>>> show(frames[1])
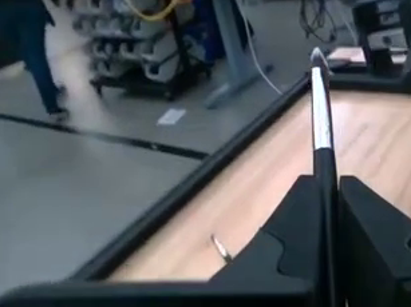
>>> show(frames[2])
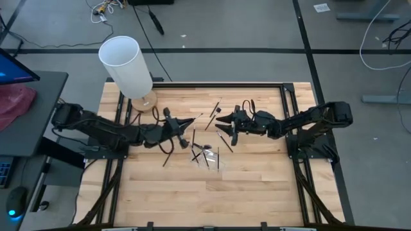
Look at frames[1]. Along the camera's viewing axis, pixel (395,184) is 1.4 ft out.
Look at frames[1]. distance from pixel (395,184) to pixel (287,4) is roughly 14.5 ft
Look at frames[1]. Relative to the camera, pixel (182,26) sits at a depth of 10.4 ft.
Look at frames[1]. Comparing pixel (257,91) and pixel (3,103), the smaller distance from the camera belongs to pixel (257,91).
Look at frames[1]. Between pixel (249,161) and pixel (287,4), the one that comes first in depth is pixel (249,161).
